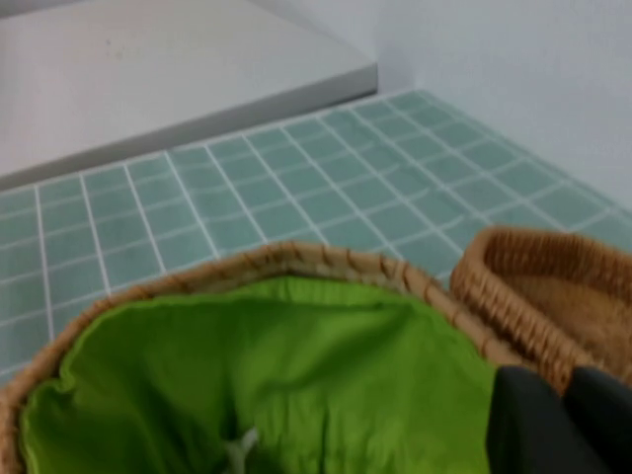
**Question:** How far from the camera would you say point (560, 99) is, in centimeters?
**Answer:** The depth of point (560, 99) is 49.3 centimeters.

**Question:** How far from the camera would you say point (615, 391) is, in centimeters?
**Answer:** The depth of point (615, 391) is 10.3 centimeters.

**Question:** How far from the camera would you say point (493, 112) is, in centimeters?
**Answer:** The depth of point (493, 112) is 56.4 centimeters.

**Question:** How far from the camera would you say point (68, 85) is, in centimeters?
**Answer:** The depth of point (68, 85) is 72.5 centimeters.

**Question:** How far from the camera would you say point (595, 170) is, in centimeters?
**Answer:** The depth of point (595, 170) is 47.6 centimeters.

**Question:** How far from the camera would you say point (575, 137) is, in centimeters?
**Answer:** The depth of point (575, 137) is 48.9 centimeters.

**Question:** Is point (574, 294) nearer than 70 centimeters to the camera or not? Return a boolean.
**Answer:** True

